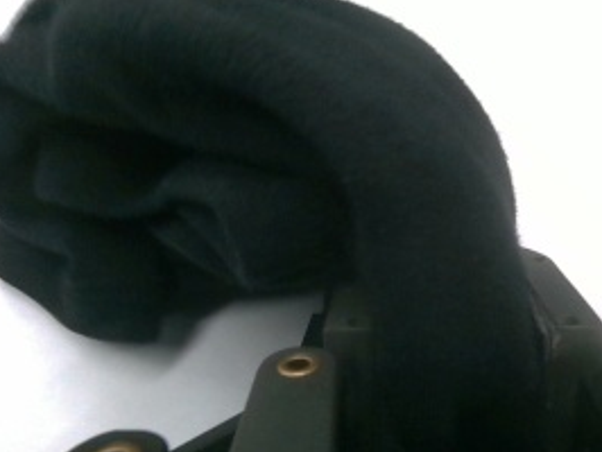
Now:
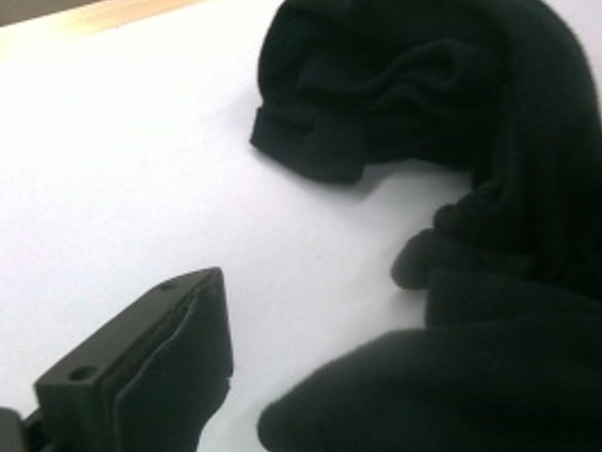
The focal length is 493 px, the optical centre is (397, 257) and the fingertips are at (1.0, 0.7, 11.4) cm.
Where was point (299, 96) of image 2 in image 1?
[42, 208]
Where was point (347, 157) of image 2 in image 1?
[131, 309]
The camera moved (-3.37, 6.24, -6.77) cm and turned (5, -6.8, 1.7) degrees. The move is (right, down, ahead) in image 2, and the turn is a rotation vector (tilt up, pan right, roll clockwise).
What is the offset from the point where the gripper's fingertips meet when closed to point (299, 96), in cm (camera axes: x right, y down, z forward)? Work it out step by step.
Same point in image 1: (42, 208)
Lens distortion: small
Without the rotation = (42, 208) rotated by (-5, 6.8, -1.7) degrees = (125, 262)
Parallax in x = 125 - 299 = -174 px
Pixels from centre = 125 - 397 = -272 px
Depth = (focal length × move right - pixels from centre × move ahead) / parallax = (493 × (-3.37) - (-272) × (-6.77)) / (-174) = (-1661.41 - 1841.44) / (-174) = -3502.85 / (-174) = 20.1 cm
Right of the camera = (x - centre x) × depth / focal length = (299 - 397) × 20.1 / 493 = -4.0 cm
Down from the camera = (y - centre y) × depth / focal length = (96 - 257) × 20.1 / 493 = -6.6 cm
From the fingertips = (right, down, depth) - fingertips = (-4.0, -6.6, 20.1) - (1.0, 0.7, 11.4) = (-5.0, -7.3, 8.7) cm
Between the fingers? no
